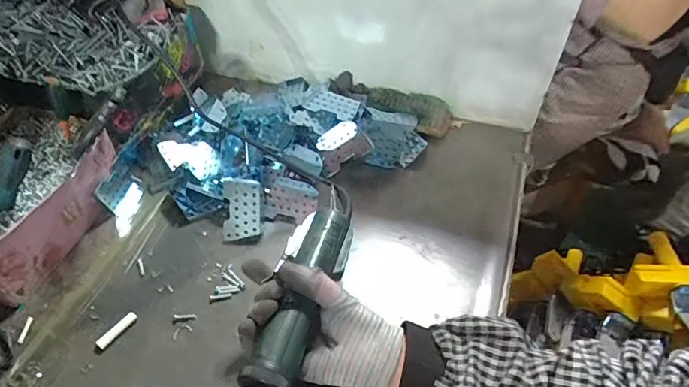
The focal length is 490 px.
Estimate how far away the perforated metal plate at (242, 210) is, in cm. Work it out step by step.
Endpoints: (239, 177), (239, 242)
Real span ≈ 7.5 cm
Span in the image = 242 - 177 = 65 px
Depth = focal length · real span / span in the image = 490 · 7.5 / 65 = 56.5 cm
